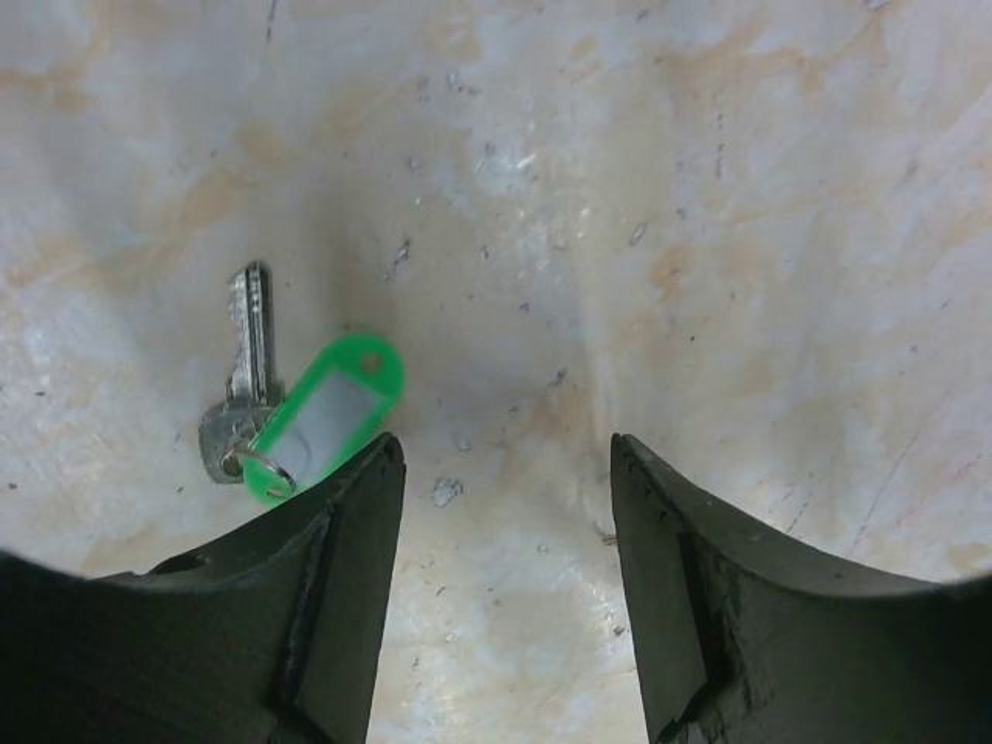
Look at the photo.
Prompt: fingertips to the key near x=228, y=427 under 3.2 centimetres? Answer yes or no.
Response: No.

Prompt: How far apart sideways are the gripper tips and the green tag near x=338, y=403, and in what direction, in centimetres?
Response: Left 4.0 centimetres.

